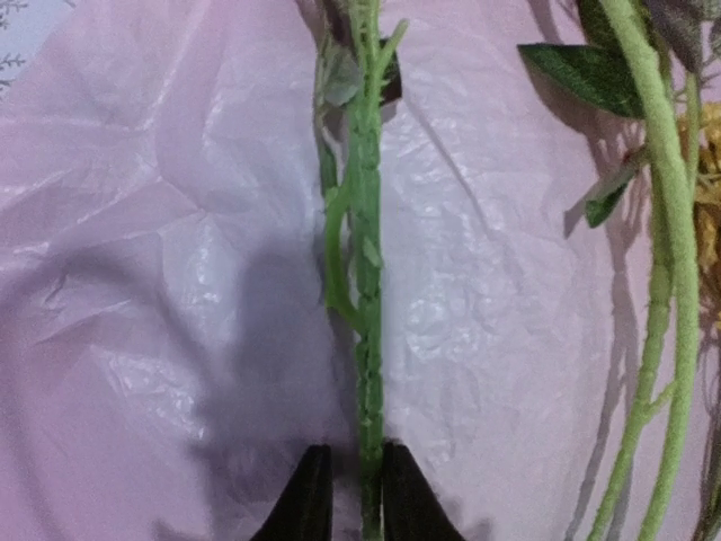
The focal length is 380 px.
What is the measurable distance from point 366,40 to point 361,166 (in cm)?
2.9

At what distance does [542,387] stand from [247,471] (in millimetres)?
85

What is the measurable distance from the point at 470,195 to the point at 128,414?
0.111 metres

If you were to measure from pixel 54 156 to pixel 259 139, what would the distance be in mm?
68

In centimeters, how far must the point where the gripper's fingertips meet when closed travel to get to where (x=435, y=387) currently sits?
2.9

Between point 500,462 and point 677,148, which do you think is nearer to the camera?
point 677,148

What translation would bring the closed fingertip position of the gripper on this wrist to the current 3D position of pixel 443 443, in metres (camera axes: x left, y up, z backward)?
(-0.023, 0.004, 0.000)

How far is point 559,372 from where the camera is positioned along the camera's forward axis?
0.096 metres

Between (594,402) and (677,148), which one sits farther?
(594,402)

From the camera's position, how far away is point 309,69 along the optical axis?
0.092 metres

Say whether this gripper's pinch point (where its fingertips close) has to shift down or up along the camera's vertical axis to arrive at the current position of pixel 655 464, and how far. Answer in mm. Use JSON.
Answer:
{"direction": "down", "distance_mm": 22}

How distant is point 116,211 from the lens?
0.295 feet

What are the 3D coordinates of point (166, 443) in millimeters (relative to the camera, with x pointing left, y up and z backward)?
(53, -49, -90)

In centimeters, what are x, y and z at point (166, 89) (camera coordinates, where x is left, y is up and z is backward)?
(5.4, 4.9, -9.1)

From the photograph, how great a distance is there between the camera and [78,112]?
8.9cm

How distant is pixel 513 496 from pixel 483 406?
35 mm

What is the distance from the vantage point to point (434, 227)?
9.4 cm

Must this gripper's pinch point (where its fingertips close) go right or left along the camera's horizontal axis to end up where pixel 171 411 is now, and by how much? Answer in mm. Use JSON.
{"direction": "left", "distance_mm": 50}

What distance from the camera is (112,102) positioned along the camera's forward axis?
0.090m

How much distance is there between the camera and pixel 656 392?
97 mm

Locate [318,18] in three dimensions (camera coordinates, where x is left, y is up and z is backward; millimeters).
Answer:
(11, 69, -92)

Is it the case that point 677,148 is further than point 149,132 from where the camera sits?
No

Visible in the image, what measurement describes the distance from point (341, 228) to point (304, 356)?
0.110ft

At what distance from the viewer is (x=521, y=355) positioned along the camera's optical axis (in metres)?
0.095

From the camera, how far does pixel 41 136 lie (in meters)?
0.088
